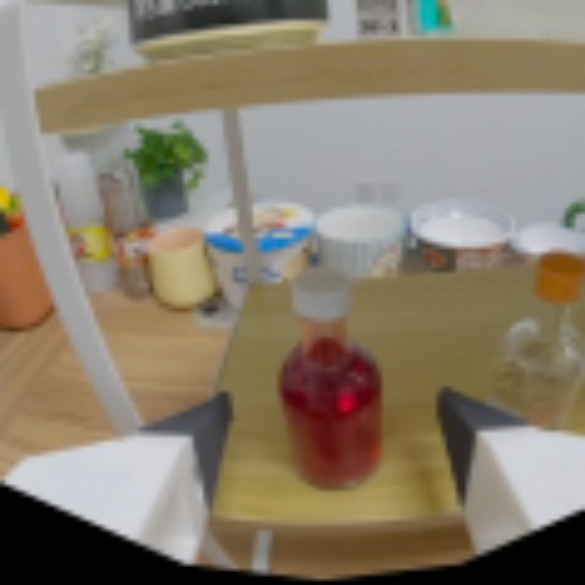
Prompt: Estimate the distance between the camera and the spot at pixel [523, 468]. Give it in inches. Return JSON.
Response: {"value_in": 3.2}

Prompt: How far is the spot at pixel [399, 156] from me, looking through this camera (inches)? Return JSON.
Response: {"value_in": 72.4}

Prompt: What distance is the white shelf post @ [47, 215] from the camera at (inches)? Return JSON.
Response: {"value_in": 3.6}

Prompt: What distance separates the potted plant @ [166, 161] from the camera (inches)? Return JSON.
Response: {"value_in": 48.7}

Prompt: how much behind the orange cap @ [562, 280] is the orange pot @ [2, 270]
Give it in inches. Return JSON.
Response: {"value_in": 14.8}

